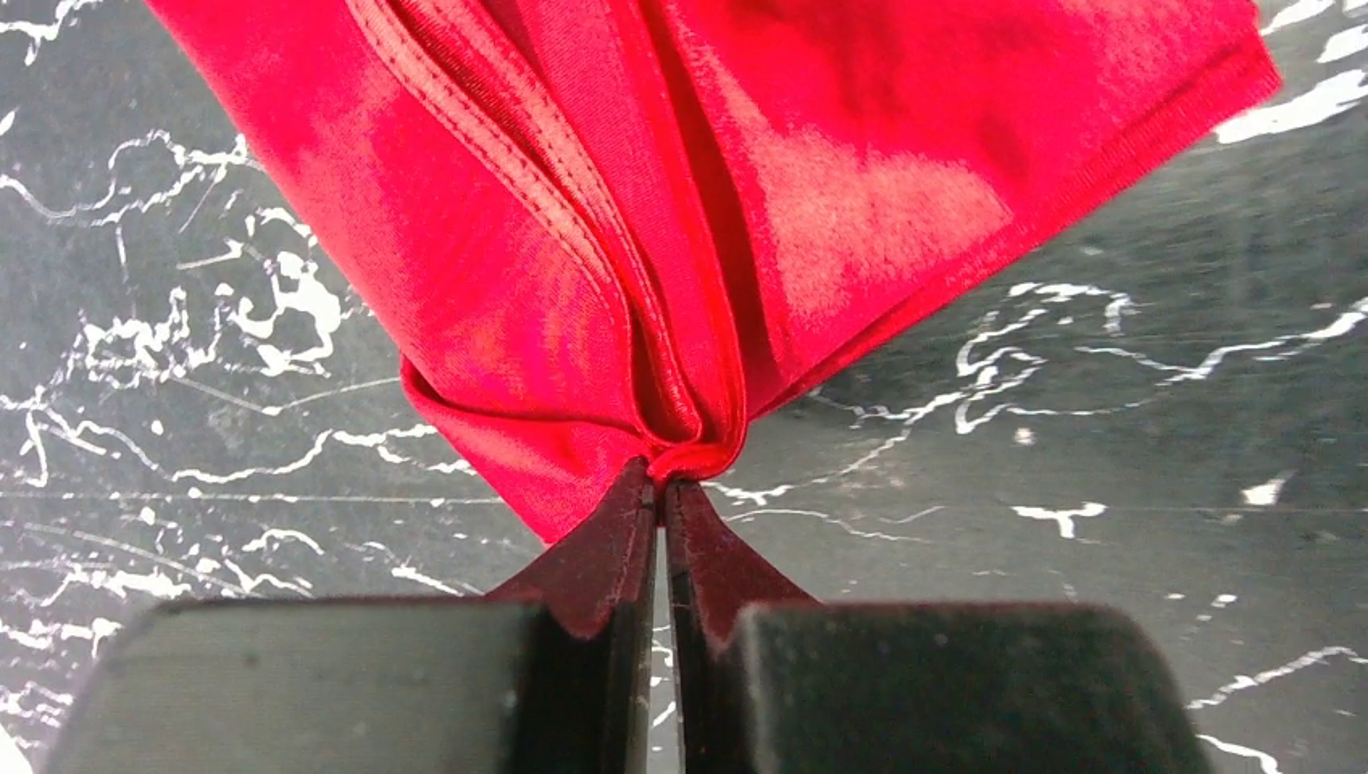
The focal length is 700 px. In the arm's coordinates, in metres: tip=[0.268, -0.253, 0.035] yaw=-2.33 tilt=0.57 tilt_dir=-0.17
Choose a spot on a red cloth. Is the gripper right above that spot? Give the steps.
Red cloth: pixel (642, 200)
Where the gripper would land: (692, 430)
Offset right in the image ≈ -0.006 m
Offset up in the image ≈ 0.056 m
Image right, in the arm's axes = (cos(yaw), sin(yaw)) = (cos(-2.33), sin(-2.33)) = (-0.688, -0.725)
Image up, in the arm's axes = (-sin(yaw), cos(yaw)) = (0.725, -0.688)
Move = offset right × image right + offset up × image up = -0.006 × (-0.688, -0.725) + 0.056 × (0.725, -0.688) = (0.045, -0.034) m
Goal = tip + move = (0.268, -0.253) + (0.045, -0.034) = (0.313, -0.287) m
Length of the move = √(0.045² + (-0.034)²) = 0.056 m
Lined up (within 0.02 m)? 0.056 ≥ 0.02, so no
